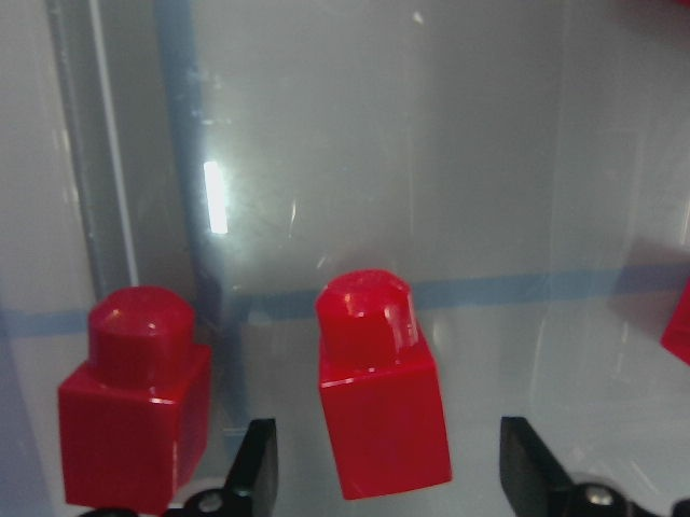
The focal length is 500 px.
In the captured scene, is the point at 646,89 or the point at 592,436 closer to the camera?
the point at 646,89

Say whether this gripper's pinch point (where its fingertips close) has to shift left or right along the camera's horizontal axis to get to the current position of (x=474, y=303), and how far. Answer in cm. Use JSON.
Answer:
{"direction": "right", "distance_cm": 2.9}

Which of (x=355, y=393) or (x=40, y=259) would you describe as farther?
(x=40, y=259)

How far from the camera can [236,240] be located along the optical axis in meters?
0.152

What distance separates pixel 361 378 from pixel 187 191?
0.243 ft

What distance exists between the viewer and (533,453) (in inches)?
5.00

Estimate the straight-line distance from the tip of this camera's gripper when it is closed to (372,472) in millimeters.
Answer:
28

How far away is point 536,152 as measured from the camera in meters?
0.148

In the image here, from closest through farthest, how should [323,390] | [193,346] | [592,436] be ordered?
[323,390] < [193,346] < [592,436]

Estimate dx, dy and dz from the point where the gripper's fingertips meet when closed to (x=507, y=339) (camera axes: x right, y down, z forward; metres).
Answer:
(0.040, -0.031, 0.006)

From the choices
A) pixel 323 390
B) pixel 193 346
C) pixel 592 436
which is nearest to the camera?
pixel 323 390

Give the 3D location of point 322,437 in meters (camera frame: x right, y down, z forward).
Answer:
(-0.009, 0.062, 0.173)

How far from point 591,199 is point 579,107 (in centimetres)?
2.8

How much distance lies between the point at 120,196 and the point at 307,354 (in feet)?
0.246

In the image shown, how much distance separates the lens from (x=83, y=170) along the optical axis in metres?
0.143

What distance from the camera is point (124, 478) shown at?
130mm

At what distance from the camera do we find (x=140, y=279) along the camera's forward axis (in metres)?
0.154

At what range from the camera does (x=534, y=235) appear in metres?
0.156

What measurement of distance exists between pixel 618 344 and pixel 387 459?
9.2 centimetres

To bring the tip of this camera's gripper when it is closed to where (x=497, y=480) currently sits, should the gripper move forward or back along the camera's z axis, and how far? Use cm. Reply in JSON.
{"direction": "forward", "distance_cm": 2.2}

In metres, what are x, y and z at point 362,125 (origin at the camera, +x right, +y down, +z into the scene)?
(0.004, -0.039, 0.144)

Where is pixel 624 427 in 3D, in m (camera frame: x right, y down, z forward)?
(0.099, 0.060, 0.178)

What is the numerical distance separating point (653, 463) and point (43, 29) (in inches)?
9.56

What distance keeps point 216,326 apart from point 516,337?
0.323 feet

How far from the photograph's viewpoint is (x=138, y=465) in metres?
0.129

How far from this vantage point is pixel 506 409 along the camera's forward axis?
0.571 ft
